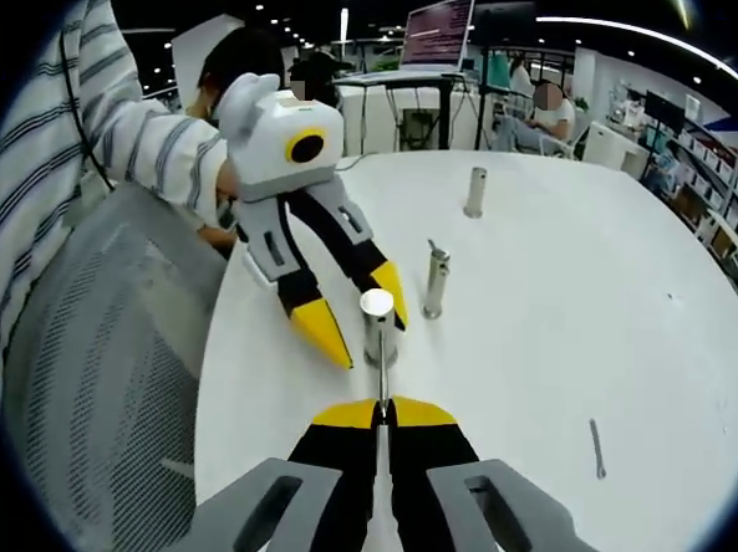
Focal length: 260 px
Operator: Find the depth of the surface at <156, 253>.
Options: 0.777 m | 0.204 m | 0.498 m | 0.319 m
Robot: 0.204 m
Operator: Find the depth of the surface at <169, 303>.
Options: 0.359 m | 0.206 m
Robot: 0.206 m
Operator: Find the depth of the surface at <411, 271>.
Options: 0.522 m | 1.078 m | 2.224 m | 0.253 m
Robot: 0.253 m
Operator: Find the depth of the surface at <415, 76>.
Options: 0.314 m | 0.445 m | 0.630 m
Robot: 0.445 m
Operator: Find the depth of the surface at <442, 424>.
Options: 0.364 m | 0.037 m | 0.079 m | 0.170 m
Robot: 0.079 m
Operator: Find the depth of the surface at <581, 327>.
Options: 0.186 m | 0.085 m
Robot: 0.186 m
